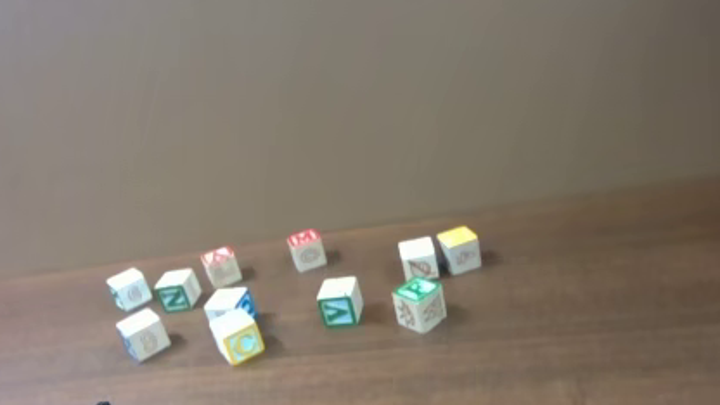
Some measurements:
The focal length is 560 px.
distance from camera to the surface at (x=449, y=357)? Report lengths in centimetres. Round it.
40 centimetres.
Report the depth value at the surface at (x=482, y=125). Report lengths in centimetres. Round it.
58 centimetres.
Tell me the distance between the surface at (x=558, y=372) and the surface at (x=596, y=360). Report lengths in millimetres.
27 millimetres.
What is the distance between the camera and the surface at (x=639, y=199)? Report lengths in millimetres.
553 millimetres.
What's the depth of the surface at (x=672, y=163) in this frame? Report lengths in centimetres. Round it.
57 centimetres.
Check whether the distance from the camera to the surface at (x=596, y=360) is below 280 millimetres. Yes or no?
No.
